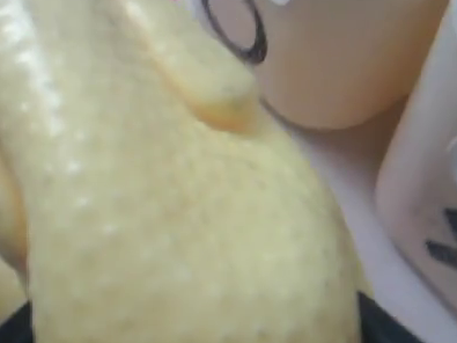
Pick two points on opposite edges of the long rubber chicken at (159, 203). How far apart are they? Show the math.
Physical size ~ 5.8 cm
Edges: (1, 259), (300, 154)
Size in pixels = sqrt((300 - 1)**2 + (259 - 154)**2) = 317 px
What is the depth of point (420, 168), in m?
0.250
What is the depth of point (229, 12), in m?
0.326
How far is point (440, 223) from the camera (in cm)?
25.9
